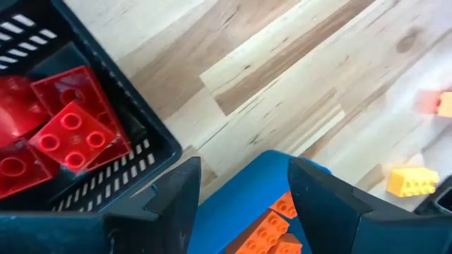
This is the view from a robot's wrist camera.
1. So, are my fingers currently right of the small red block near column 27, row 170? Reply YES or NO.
YES
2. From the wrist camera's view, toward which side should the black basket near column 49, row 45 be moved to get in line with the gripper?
Right
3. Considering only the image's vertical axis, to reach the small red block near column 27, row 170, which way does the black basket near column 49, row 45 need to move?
Down
